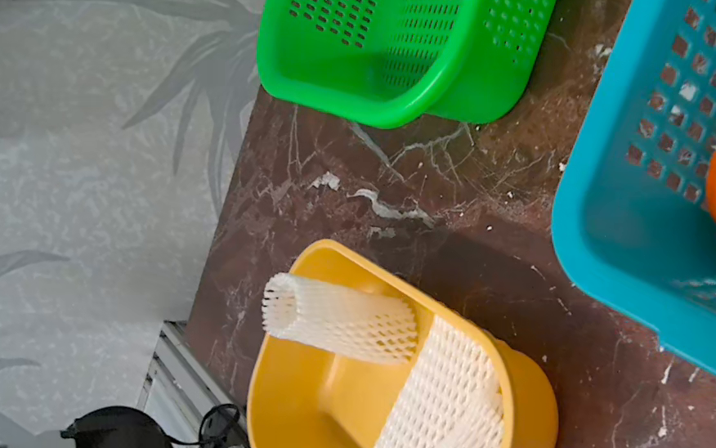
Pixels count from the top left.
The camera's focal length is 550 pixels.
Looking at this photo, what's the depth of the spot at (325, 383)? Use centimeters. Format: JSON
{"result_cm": 46.3}
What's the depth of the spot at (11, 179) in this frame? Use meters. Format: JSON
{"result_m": 0.690}
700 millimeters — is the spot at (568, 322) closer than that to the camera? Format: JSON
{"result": true}
